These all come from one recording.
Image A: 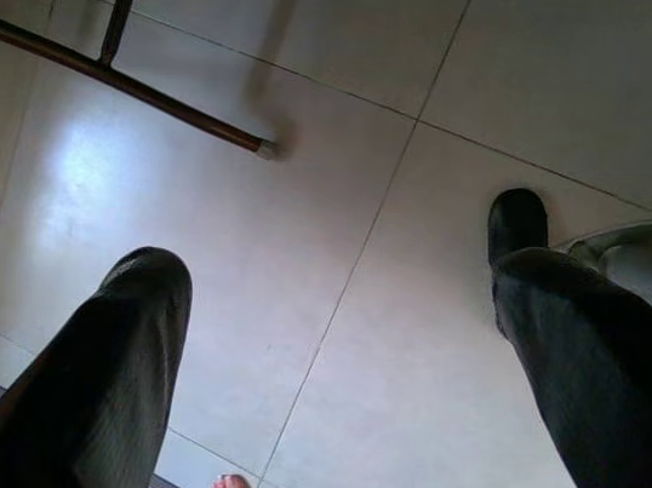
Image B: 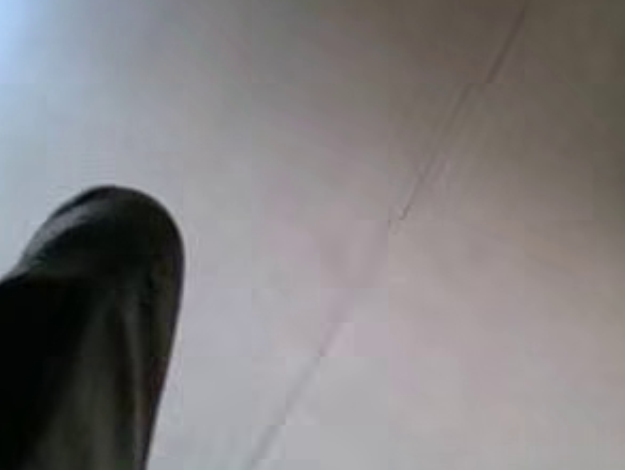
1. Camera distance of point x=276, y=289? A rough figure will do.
70 centimeters
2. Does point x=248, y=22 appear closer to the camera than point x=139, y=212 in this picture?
nope
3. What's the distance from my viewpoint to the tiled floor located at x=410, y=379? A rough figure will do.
68 centimeters
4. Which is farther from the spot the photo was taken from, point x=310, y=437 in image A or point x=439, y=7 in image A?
point x=310, y=437 in image A
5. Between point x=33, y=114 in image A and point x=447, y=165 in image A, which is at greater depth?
point x=33, y=114 in image A
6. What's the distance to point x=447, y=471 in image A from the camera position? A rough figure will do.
69 centimeters
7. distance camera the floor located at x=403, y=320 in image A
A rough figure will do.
67 centimeters
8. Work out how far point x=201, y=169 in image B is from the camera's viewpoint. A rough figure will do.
70 centimeters
